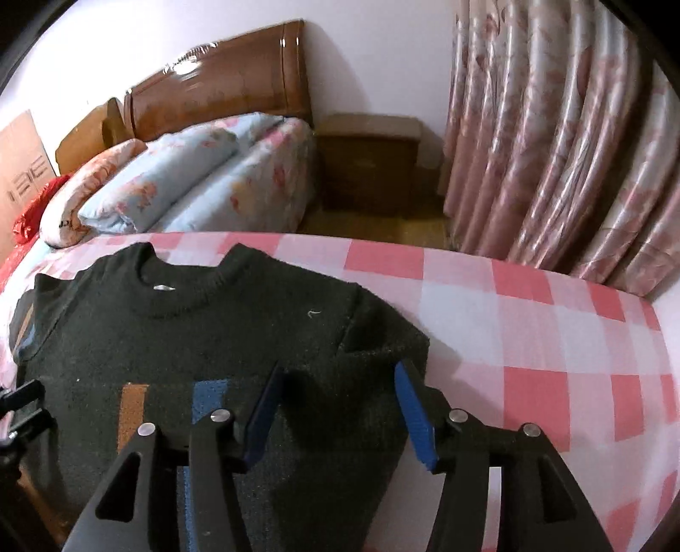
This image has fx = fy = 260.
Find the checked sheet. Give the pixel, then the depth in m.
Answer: (531,340), 0.14 m
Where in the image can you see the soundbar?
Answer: I can't spot any soundbar.
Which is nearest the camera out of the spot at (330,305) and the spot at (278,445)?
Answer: The spot at (278,445)
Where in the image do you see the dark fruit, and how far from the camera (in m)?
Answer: No dark fruit in view, so I can't say.
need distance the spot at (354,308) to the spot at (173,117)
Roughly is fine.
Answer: 1.86 m
